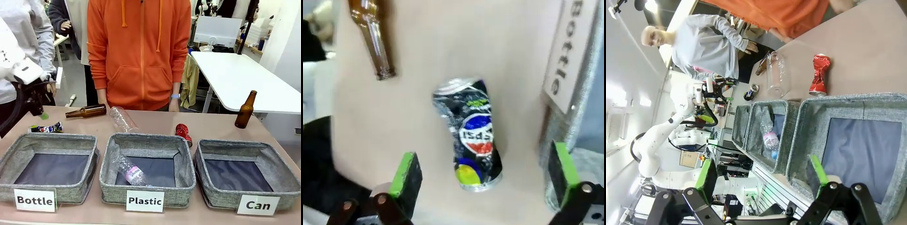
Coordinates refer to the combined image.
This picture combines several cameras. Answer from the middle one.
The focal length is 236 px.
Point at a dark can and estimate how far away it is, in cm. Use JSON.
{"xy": [470, 130], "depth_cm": 24.9}
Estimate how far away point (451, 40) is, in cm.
27.8
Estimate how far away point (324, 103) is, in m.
1.639
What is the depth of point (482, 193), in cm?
30.9
